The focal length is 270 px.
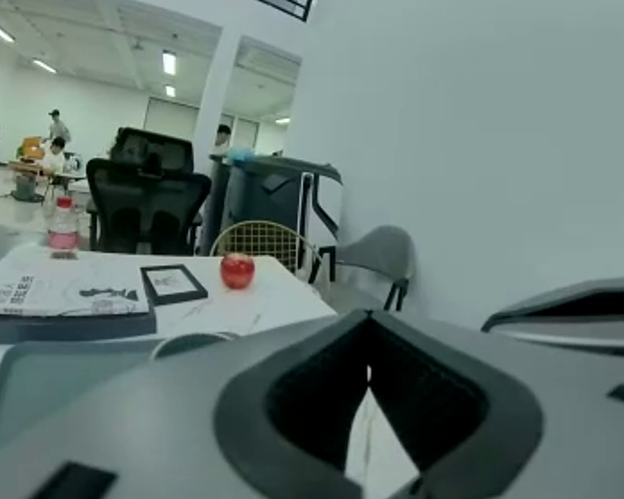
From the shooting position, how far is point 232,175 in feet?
5.199

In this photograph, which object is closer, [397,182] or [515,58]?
[515,58]

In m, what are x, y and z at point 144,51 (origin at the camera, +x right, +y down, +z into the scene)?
(-2.773, -2.837, 3.250)

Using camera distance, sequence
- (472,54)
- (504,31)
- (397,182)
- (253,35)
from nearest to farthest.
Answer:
(504,31) → (472,54) → (397,182) → (253,35)

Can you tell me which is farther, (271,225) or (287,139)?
(287,139)

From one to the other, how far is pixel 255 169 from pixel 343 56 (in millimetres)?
1451

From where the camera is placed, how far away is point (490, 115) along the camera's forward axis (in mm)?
949

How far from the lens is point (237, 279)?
0.616m

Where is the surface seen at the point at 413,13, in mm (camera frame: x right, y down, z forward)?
(628, -1540, 1258)

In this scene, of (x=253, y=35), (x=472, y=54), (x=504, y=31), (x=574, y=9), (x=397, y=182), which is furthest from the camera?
(x=253, y=35)

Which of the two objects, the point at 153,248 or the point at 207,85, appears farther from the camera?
the point at 207,85

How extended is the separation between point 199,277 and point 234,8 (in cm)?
301.5

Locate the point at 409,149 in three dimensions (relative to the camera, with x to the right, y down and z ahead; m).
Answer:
(0.545, -0.549, 1.378)

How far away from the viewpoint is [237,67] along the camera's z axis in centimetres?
341.8

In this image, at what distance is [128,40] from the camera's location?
112.29 inches

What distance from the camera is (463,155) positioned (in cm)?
109.4

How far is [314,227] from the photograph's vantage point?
1611 mm

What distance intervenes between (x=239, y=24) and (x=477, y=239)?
301.5cm

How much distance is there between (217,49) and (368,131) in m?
1.933

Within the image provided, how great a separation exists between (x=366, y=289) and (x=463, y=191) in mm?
872

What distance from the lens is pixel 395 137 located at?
4.800 ft

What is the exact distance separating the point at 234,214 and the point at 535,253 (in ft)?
4.803

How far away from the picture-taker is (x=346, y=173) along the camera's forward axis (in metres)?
1.877
